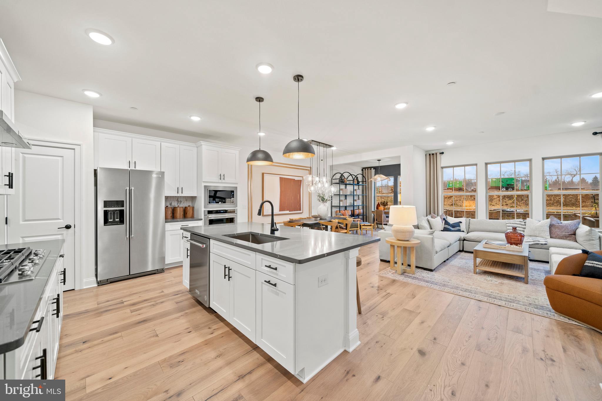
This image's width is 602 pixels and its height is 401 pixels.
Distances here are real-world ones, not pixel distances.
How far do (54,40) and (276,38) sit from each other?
1.92 m

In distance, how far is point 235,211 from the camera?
5.34 meters

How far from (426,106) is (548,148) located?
4029 millimetres

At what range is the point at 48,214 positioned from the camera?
314 centimetres

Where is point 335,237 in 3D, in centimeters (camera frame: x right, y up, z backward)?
(35, -38, -245)

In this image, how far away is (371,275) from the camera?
158 inches

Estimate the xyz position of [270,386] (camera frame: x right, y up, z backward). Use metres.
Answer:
(-0.21, -1.30, -1.68)

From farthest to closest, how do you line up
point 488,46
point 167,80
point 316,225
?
point 316,225, point 167,80, point 488,46

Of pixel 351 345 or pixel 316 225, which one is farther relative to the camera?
pixel 316 225

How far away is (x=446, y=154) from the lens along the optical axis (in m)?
6.71

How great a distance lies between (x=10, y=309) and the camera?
3.36ft

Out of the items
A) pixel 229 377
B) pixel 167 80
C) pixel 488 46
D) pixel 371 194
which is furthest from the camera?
pixel 371 194

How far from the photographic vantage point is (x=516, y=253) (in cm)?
363

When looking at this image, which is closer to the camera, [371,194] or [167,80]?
[167,80]

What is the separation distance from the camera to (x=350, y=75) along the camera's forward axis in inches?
105

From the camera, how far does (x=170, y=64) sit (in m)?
2.46

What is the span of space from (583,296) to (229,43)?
4.05 metres

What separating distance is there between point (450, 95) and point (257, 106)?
8.70 feet

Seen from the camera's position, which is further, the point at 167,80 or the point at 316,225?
the point at 316,225

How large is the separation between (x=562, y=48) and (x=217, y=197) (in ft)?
17.1

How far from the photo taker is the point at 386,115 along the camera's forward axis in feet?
13.1

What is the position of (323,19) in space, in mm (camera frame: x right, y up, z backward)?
(176, 1394, -1861)

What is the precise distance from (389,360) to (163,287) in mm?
3091
